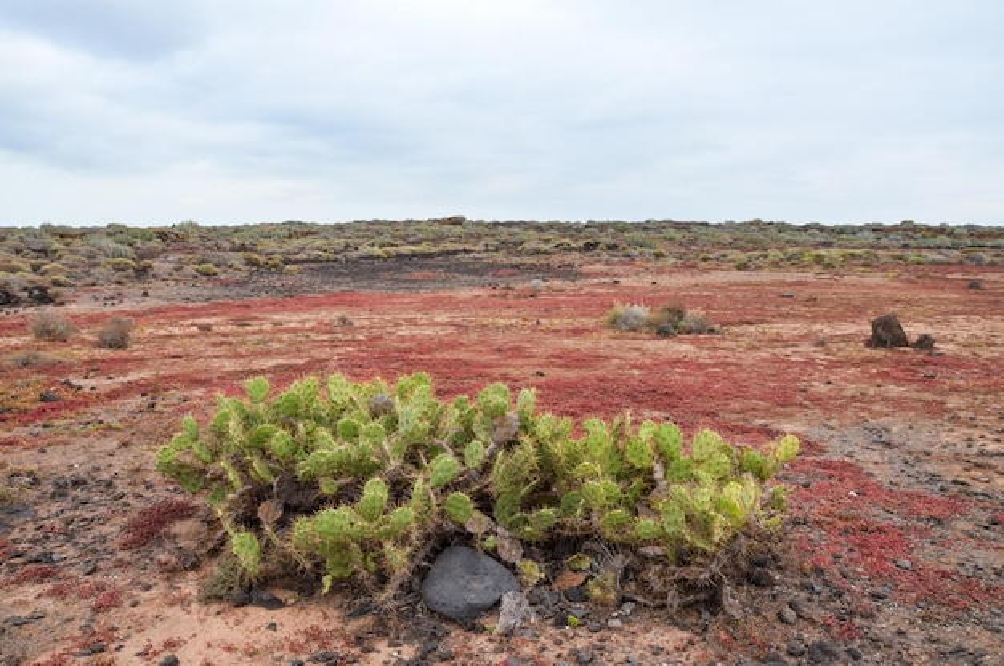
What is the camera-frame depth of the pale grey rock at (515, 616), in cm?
498.0
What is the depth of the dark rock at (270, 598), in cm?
531.2
